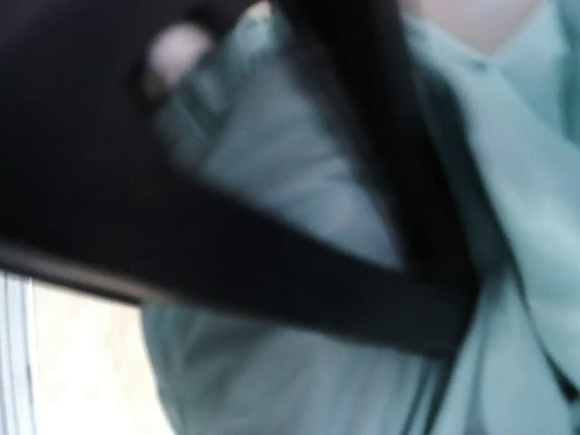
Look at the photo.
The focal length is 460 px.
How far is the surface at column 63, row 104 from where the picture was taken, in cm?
3.0 cm
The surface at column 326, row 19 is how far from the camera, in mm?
61 mm
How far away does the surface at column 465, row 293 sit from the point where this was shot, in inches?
3.1 in
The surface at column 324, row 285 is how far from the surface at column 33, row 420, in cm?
26.3 cm
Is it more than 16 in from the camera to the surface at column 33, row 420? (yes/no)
no
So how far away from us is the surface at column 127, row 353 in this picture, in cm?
18.0 cm
